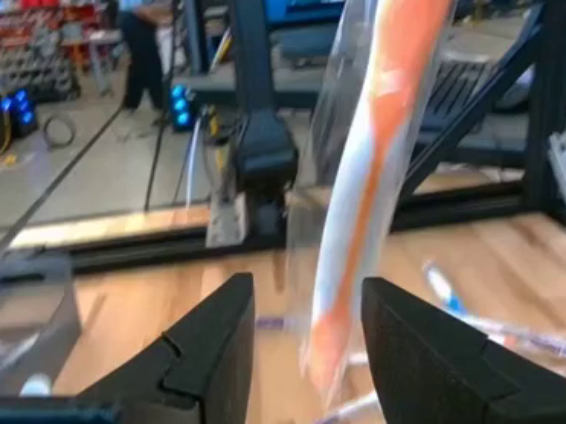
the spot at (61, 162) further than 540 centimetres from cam No
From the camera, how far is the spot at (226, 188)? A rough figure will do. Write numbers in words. Sixty-two centimetres
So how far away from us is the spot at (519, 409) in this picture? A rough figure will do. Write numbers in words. Six centimetres
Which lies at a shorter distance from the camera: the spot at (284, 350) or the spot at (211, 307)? The spot at (211, 307)
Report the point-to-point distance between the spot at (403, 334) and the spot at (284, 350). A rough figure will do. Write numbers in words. Forty-one centimetres
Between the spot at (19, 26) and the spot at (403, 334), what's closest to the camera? The spot at (403, 334)
